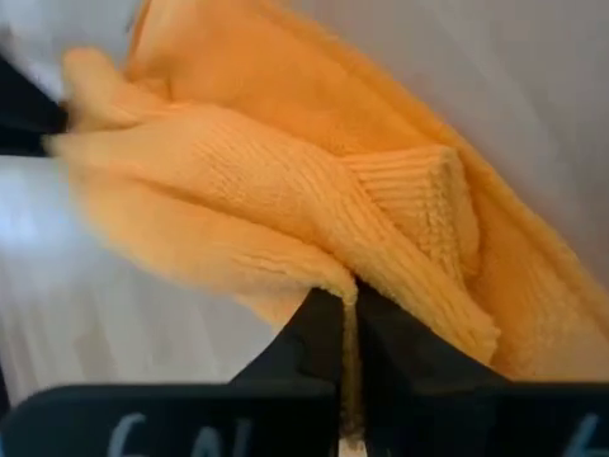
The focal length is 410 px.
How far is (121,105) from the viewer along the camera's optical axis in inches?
5.66

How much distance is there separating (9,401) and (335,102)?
1.408ft

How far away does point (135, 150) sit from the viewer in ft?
0.44

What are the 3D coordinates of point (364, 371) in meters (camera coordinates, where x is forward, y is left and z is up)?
(0.085, -0.012, -0.029)

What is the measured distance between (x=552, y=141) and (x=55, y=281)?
0.949ft

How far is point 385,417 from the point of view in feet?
0.23

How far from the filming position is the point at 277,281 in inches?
4.05

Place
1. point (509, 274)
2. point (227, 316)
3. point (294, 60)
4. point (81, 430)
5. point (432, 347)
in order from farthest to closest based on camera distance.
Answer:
point (227, 316), point (294, 60), point (509, 274), point (432, 347), point (81, 430)

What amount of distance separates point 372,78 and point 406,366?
76mm

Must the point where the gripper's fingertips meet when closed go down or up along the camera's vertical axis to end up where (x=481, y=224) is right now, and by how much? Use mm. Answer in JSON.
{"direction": "up", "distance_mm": 20}

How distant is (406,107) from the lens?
0.10 meters

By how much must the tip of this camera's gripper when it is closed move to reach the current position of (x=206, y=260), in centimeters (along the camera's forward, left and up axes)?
(0.6, 3.9, 1.0)

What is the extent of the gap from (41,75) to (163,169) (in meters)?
0.18

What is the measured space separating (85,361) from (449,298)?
9.54 inches

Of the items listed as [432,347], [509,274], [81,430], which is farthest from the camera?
[509,274]

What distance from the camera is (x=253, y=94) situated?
132 millimetres

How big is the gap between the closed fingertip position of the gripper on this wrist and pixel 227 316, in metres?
0.07

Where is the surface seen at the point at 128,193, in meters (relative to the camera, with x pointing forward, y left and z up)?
(0.135, 0.057, 0.011)

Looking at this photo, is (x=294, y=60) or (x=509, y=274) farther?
(x=294, y=60)

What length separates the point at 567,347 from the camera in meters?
0.09

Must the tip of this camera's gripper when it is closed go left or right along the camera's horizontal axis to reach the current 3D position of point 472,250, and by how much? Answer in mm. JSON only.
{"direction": "right", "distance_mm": 27}

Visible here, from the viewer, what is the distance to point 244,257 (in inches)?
4.24

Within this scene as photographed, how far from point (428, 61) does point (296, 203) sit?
4.7 centimetres

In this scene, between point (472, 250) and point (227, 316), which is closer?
point (472, 250)

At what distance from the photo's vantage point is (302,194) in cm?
10.5

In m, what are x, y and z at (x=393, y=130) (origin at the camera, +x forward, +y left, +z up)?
(0.106, -0.023, 0.025)

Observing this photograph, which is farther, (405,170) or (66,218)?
(66,218)
